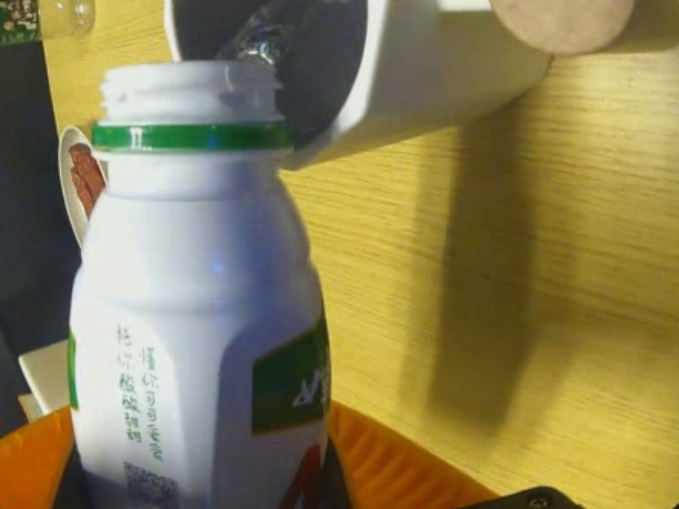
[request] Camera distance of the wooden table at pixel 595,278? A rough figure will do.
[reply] It's 23 centimetres away.
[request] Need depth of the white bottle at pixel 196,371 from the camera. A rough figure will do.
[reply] Around 8 centimetres.
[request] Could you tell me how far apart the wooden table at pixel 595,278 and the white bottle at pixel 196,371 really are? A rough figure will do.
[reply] Estimated: 21 centimetres.
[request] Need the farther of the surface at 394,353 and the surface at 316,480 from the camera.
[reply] The surface at 394,353 sits farther back.
